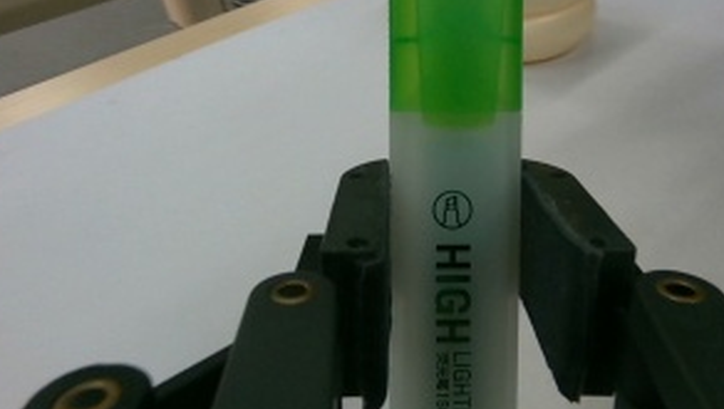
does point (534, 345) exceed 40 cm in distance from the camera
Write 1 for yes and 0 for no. 0
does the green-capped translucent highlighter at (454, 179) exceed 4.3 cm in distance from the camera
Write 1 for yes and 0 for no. 1
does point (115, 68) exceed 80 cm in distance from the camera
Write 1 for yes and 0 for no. 0
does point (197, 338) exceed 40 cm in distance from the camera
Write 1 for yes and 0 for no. 0
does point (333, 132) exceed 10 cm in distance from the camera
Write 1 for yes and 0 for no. 1
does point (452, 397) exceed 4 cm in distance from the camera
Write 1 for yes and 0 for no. 1
